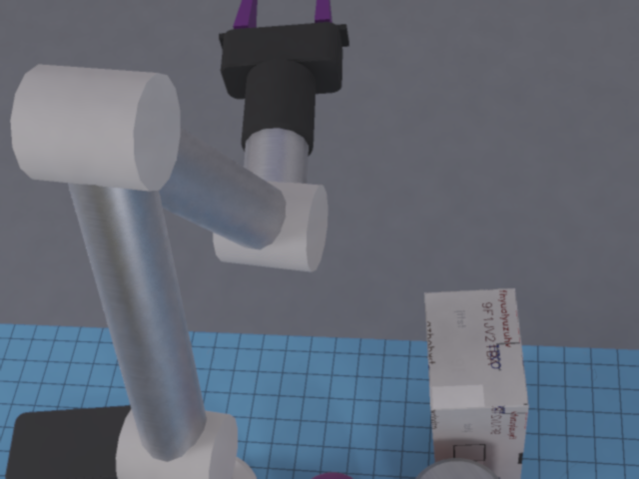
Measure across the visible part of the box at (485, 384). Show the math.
Real size ~ 6.8 cm
Edge pixels: (429, 388), (525, 382)
Size in pixels = sqrt((525 - 429)**2 + (388 - 382)**2) = 96 px
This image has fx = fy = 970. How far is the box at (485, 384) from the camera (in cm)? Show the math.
Depth = focal length * real size / size in pixels = 970 * 6.8 / 96 = 68.7 cm
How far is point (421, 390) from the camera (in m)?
0.863
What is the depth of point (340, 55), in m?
0.799
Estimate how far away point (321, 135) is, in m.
2.071
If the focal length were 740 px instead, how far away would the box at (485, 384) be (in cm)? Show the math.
Depth = focal length * real size / size in pixels = 740 * 6.8 / 96 = 52.4 cm
